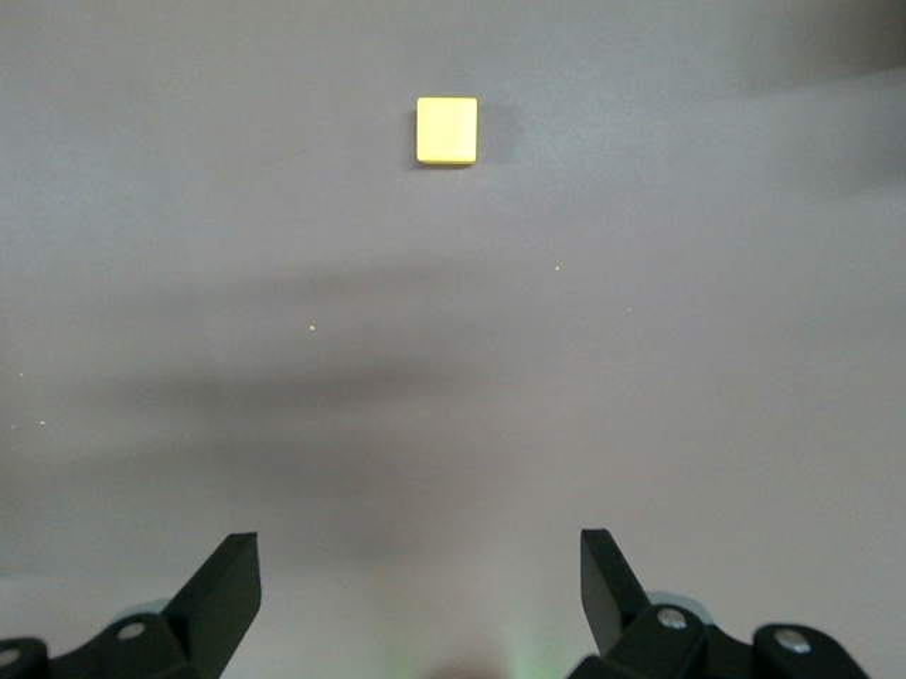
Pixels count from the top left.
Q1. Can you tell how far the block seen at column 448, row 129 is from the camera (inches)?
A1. In this image, the depth of the block seen at column 448, row 129 is roughly 17.7 in.

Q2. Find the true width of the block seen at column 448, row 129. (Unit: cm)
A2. The block seen at column 448, row 129 is roughly 5.1 cm across.

